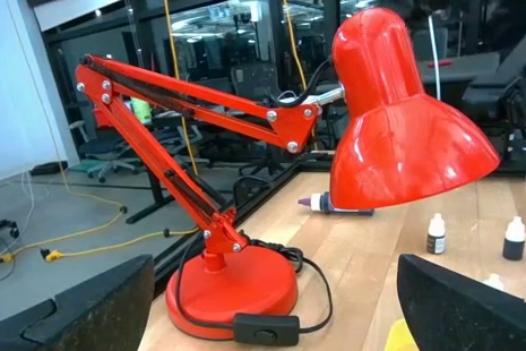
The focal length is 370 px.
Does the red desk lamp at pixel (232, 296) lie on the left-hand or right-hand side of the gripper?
left

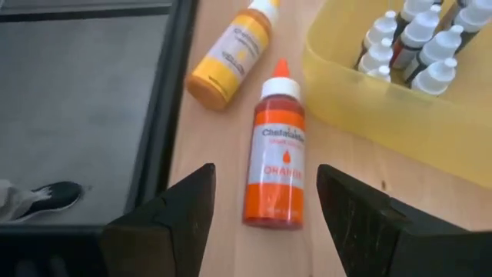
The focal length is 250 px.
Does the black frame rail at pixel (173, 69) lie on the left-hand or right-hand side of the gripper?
left

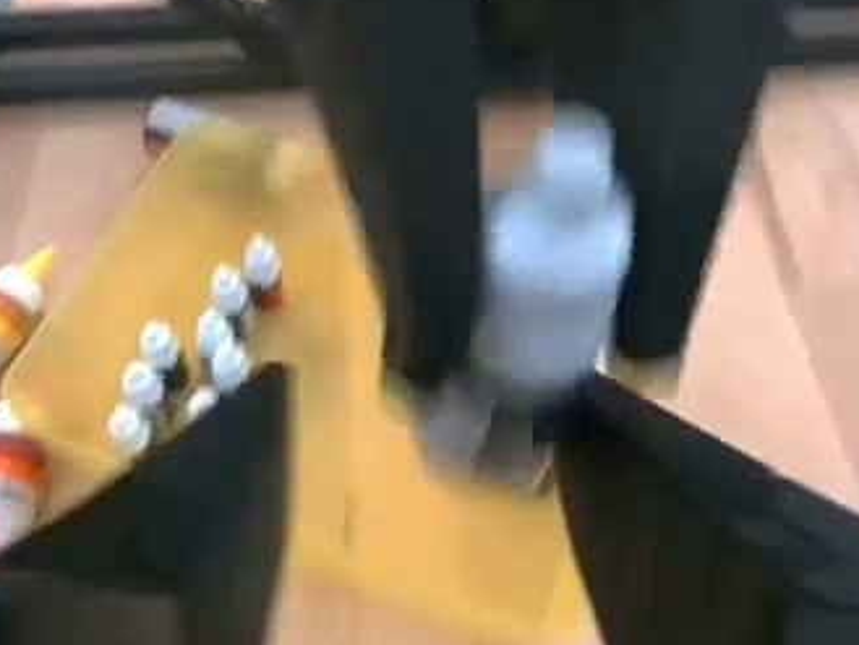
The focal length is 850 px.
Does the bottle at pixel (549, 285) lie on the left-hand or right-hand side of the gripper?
right

